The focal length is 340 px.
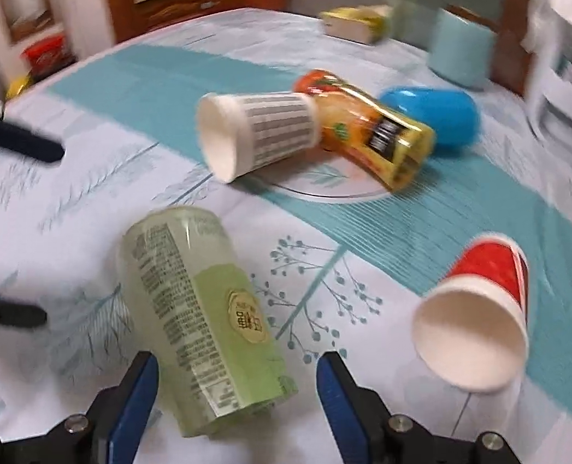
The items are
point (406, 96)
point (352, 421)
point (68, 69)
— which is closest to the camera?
point (352, 421)

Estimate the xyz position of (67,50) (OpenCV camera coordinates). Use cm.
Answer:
(-90.5, -84.4, 107.7)

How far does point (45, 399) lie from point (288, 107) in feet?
0.883

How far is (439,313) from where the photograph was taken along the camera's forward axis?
0.168 meters

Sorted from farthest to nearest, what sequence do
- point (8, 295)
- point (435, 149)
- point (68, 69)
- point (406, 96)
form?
point (68, 69)
point (435, 149)
point (406, 96)
point (8, 295)

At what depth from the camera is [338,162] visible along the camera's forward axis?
0.300 meters

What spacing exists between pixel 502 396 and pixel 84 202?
356mm

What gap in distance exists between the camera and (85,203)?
253 mm

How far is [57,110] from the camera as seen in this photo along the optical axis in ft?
1.245

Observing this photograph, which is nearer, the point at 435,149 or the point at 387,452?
the point at 387,452

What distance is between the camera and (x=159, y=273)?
0.455ft

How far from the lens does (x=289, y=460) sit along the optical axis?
14.1 cm

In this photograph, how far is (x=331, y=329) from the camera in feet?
0.631

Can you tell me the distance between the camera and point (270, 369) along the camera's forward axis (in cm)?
12.7

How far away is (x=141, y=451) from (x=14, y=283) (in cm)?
16.9

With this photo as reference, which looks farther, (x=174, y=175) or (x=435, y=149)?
(x=435, y=149)

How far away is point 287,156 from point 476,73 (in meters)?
0.428

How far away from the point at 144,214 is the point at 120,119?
178 millimetres

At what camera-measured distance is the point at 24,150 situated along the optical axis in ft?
0.443

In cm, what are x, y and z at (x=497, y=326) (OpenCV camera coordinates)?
(11.7, 4.6, 15.0)

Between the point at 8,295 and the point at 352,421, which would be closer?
the point at 352,421

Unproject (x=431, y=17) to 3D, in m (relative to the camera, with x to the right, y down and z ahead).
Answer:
(0.341, -0.485, 0.586)

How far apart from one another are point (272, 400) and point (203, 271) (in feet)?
0.205
